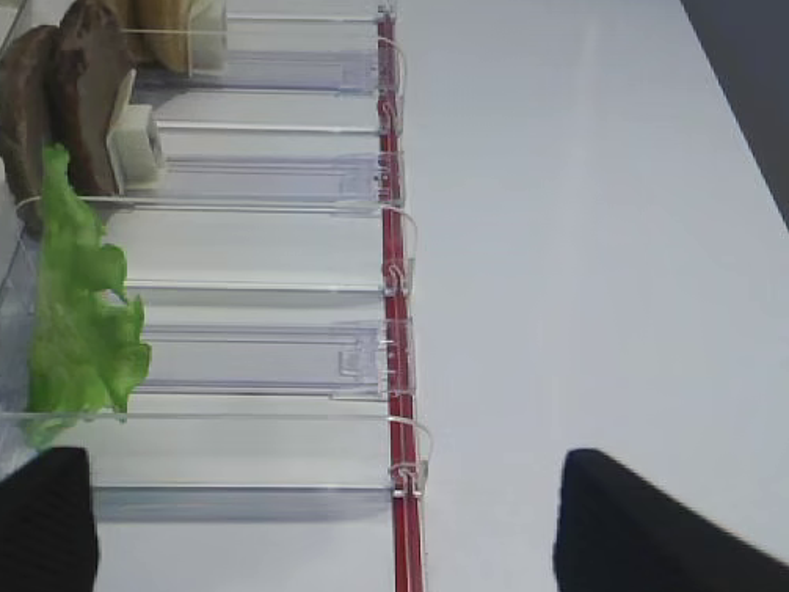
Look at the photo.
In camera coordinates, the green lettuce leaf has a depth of 271 mm.
